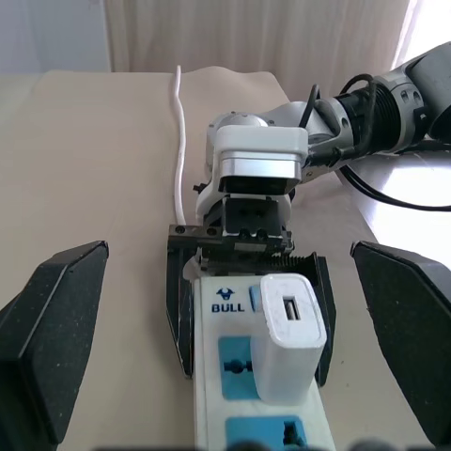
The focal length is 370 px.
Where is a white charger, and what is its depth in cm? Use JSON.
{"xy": [288, 343], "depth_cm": 13.9}
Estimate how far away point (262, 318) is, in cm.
15.5
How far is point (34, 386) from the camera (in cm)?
6.2
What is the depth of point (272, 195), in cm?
22.5
